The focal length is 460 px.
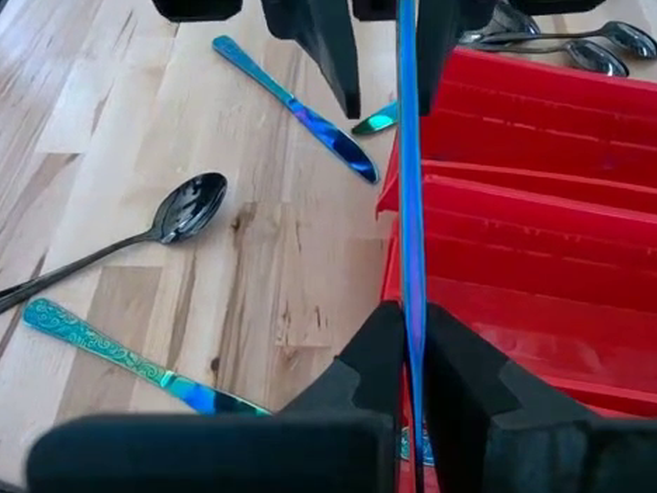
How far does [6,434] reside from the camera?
29.6 centimetres

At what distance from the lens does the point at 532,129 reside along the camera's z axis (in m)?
0.315

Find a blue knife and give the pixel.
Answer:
(407, 160)

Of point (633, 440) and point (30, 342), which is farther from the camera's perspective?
point (30, 342)

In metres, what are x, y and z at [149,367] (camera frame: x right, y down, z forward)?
(-0.116, 0.079, 0.309)

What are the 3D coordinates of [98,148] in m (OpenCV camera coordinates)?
(-0.192, -0.083, 0.400)

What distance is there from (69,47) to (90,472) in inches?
20.80

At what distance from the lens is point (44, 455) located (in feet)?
0.121

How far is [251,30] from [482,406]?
47.8 centimetres

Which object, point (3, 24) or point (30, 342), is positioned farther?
point (3, 24)

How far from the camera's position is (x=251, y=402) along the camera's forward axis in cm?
29.5

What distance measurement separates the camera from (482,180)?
252 millimetres

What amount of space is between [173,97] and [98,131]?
69 millimetres

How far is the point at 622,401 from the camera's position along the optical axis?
188 mm

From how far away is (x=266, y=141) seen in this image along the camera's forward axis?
39.5 cm

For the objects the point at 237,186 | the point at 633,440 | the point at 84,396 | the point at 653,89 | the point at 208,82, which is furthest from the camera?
the point at 208,82

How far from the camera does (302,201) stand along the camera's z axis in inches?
14.37

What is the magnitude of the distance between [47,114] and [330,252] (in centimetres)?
28.7
